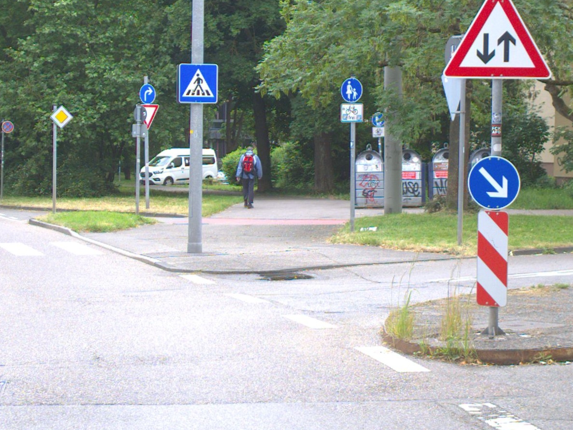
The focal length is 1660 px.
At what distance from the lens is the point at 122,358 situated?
13002 mm

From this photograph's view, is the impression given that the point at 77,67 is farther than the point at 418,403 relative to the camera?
Yes

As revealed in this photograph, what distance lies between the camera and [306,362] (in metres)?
12.7

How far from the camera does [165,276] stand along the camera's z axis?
2220 cm

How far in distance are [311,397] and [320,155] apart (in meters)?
61.2

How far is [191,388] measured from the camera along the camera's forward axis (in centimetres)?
1119

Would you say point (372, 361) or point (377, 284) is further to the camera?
point (377, 284)

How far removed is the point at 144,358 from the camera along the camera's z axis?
13.0m

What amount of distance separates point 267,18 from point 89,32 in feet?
21.7

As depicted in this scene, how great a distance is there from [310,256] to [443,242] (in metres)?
2.80

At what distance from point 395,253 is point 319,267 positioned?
2.63 metres

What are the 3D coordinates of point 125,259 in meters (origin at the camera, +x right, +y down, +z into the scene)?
(-2.51, 0.68, 25.79)

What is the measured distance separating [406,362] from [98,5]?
48.1 m

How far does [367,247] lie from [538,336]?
44.5 ft

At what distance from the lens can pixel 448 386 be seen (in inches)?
453

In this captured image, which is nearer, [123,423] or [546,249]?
[123,423]

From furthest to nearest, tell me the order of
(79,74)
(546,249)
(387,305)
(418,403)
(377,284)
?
(79,74)
(546,249)
(377,284)
(387,305)
(418,403)

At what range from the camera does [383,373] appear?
484 inches

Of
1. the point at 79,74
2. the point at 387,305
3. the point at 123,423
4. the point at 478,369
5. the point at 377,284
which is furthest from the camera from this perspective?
the point at 79,74

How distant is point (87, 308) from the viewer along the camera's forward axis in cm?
1734

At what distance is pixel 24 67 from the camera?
6257 cm

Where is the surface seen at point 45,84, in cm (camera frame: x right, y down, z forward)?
(-874, -470, 5986)

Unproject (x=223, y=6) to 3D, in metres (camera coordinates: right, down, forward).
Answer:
(-2.60, -8.54, 68.17)
